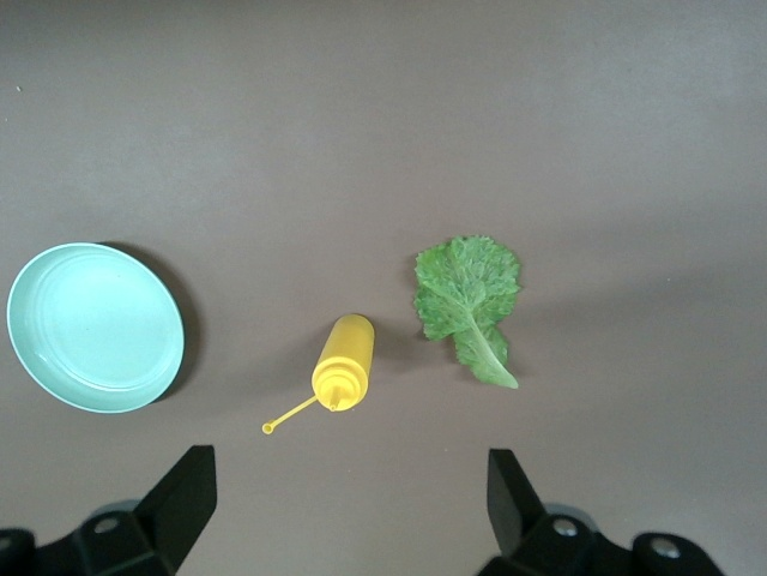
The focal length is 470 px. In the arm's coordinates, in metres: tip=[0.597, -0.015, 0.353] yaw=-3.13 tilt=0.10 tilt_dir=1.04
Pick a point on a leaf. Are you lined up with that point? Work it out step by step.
Leaf: pixel (467, 275)
Spot straight below the gripper: (389, 280)
Offset right in the picture ≈ 0.084 m
Offset up in the picture ≈ 0.008 m
Picture right, in the arm's axes = (cos(yaw), sin(yaw)) = (cos(-3.13), sin(-3.13)) = (-1.000, -0.012)
Picture up, in the arm's axes = (-sin(yaw), cos(yaw)) = (0.012, -1.000)
Move = offset right × picture right + offset up × picture up = 0.084 × (-1.000, -0.012) + 0.008 × (0.012, -1.000) = (-0.084, -0.009) m
New position = tip + move = (0.597, -0.015) + (-0.084, -0.009) = (0.513, -0.024) m
Length of the move = √((-0.084)² + (-0.009)²) = 0.084 m
Lined up (within 0.02 m)? 0.084 ≥ 0.02, so no
